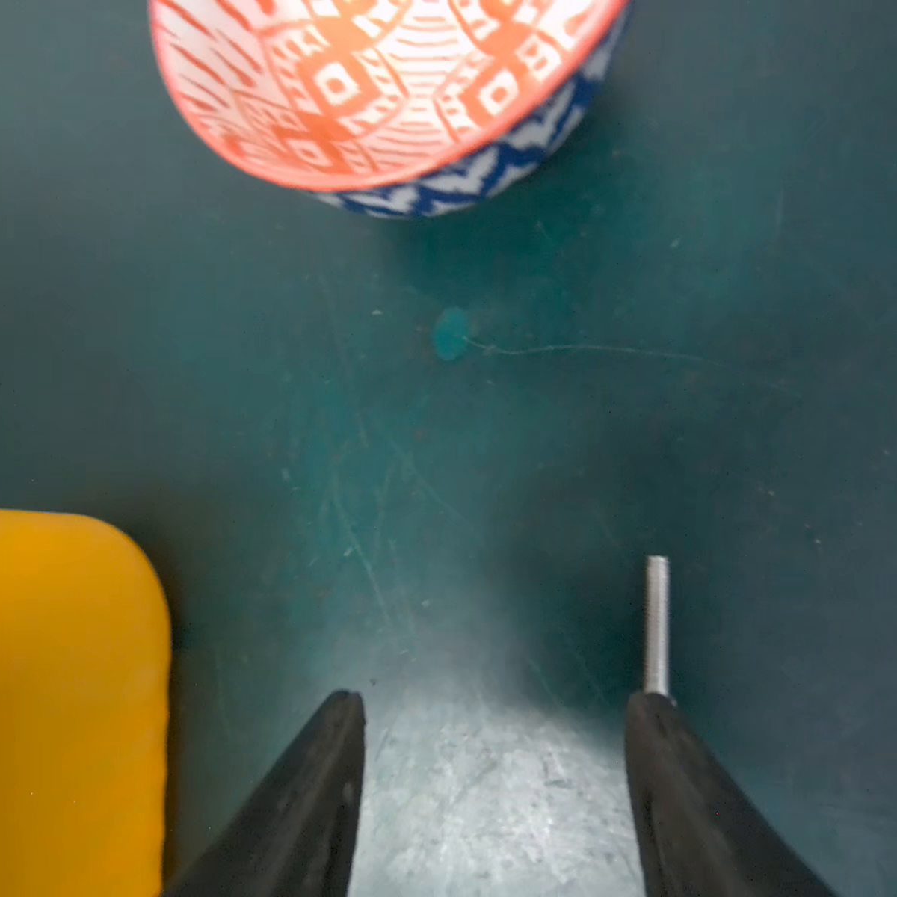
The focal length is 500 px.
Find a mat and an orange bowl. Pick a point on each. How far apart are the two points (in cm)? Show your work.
Mat: pixel (451, 466), depth ≈ 14.5 cm
Orange bowl: pixel (373, 92), depth ≈ 15.0 cm
Difference in the image plane ≈ 10.6 cm
Depth difference = 15.0 − 14.5 = 0.5 cm
Straight-line distance = √(difference in the image plane² + depth difference²) = √(10.6² + 0.5²) = 10.6 cm
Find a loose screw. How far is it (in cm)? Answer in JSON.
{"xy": [655, 621], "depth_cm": 12.5}
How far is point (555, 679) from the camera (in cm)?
13.1
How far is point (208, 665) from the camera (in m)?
0.157
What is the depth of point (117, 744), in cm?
13.4
